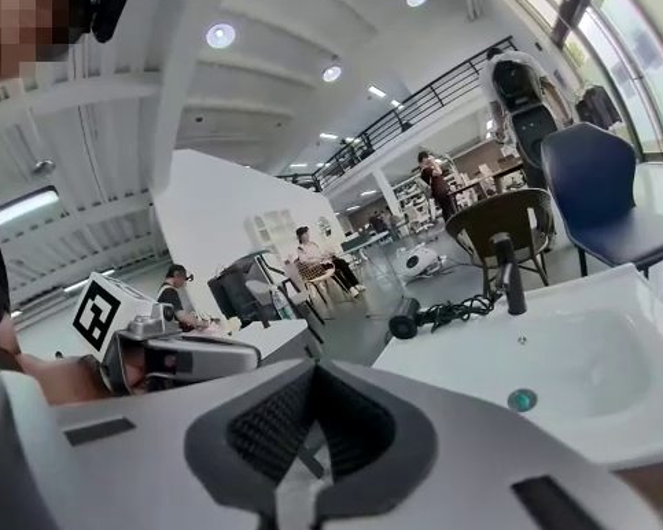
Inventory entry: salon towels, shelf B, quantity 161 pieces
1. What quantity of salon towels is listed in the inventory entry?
The entry lists 161 pieces of salon towels.
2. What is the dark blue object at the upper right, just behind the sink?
A chair
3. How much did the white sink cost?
Can't tell from the photo
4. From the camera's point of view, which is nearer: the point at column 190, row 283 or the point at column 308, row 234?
The point at column 190, row 283, I think.
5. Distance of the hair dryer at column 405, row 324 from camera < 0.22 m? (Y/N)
N
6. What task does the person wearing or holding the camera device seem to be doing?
Using grippers near a sink
